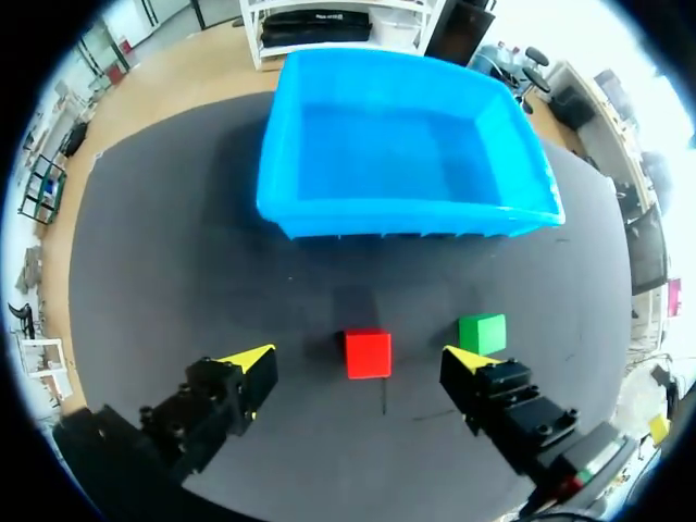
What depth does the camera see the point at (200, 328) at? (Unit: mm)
156 millimetres
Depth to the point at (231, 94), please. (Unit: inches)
7.8 inches
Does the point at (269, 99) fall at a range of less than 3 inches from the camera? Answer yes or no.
No
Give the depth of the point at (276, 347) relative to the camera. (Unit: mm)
162 millimetres
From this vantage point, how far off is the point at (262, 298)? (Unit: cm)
16.7 centimetres
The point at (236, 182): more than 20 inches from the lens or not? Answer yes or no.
No
